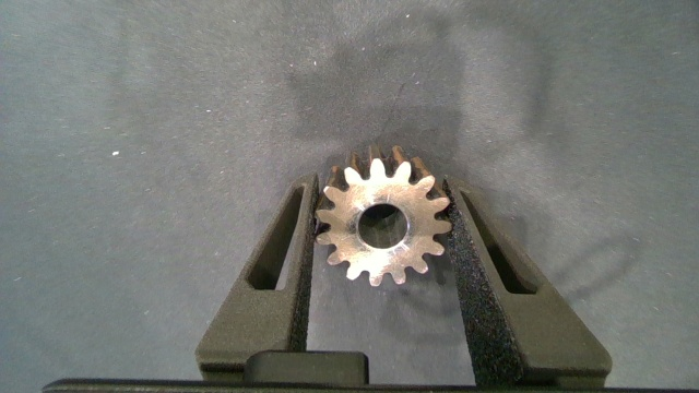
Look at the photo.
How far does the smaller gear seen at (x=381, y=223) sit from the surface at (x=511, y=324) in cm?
6.4
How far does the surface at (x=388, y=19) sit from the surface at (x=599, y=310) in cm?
15.2
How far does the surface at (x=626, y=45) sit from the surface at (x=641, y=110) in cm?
2.5
